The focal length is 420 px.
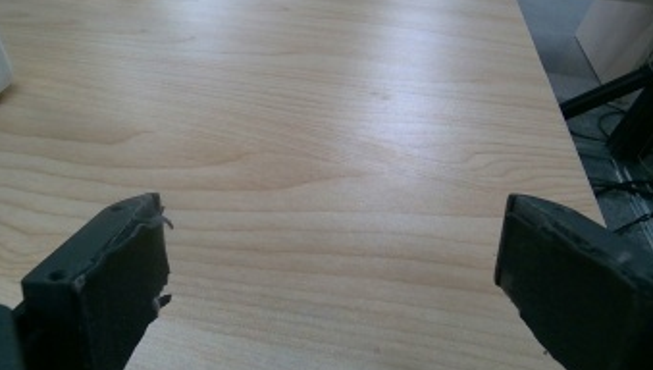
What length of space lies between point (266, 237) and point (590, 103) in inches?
48.46

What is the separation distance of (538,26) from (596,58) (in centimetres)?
37.0

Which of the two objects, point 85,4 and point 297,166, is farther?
point 85,4

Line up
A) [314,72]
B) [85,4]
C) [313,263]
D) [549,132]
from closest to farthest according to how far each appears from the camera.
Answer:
[313,263] → [549,132] → [314,72] → [85,4]

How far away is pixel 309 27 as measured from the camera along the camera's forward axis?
0.931 ft

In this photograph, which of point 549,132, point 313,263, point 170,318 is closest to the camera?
point 170,318

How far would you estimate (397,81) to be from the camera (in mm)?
240

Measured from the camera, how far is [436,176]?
18.3 cm

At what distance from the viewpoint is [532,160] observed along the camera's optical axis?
19.8cm

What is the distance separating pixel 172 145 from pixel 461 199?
125 mm

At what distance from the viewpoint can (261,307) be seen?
5.10 inches

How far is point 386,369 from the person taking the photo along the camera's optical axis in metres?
0.120

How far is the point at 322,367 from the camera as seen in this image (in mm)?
118

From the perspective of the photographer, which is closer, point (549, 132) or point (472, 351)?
point (472, 351)

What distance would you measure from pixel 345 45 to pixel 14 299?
8.70 inches

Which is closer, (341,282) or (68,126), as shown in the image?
(341,282)

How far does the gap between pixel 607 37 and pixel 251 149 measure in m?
1.639

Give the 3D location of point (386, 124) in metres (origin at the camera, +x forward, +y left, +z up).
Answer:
(0.209, -0.029, 0.030)

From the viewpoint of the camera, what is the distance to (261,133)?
19.3cm

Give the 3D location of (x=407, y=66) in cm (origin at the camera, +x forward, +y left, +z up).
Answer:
(25.4, -4.8, 7.0)

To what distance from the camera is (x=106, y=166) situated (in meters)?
0.168

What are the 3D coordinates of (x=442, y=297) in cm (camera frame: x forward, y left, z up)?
(13.9, -3.8, -3.7)

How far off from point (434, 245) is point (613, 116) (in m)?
1.493
